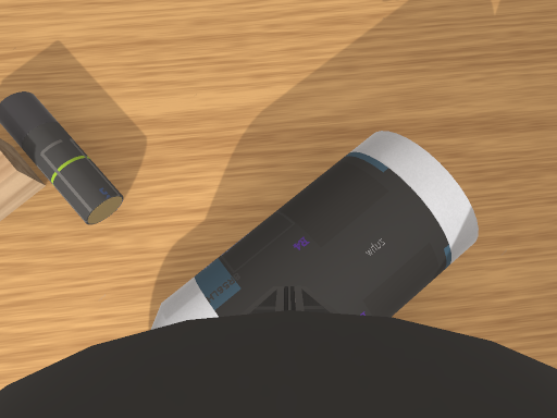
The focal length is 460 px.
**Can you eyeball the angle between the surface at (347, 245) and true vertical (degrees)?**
87 degrees.

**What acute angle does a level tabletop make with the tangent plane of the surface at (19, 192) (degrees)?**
90 degrees.

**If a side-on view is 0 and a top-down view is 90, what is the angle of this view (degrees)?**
79 degrees.

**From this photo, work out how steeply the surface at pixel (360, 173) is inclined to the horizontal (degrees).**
39 degrees.

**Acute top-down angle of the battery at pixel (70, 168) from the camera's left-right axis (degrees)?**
47 degrees.

